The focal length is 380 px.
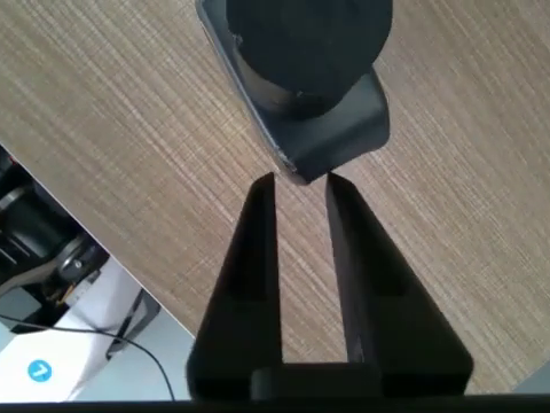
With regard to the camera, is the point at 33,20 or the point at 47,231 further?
the point at 47,231

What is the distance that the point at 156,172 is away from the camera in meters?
0.199

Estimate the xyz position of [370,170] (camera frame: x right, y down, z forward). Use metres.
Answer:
(0.051, -0.020, 0.204)

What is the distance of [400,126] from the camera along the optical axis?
0.656 feet

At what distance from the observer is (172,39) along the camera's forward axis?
189mm

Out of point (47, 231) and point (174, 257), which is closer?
point (174, 257)

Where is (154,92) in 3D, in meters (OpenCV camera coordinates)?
(-0.063, -0.059, 0.193)

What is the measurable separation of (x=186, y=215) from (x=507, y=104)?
182 mm

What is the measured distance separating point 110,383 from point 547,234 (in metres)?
1.124

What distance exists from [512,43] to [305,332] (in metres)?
0.192

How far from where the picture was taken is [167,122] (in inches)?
7.69

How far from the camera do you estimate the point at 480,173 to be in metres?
0.207

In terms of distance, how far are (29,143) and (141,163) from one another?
5.9 centimetres

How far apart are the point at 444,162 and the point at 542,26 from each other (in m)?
0.085

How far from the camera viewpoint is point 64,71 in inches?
7.44

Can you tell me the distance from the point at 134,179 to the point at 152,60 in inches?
2.46

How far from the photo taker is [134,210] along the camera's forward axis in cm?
20.2

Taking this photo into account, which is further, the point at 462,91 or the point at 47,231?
the point at 47,231

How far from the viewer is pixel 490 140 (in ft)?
0.670

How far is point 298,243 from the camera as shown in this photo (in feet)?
0.685

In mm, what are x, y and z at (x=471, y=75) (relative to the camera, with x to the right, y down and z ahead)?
(103, -69, 198)
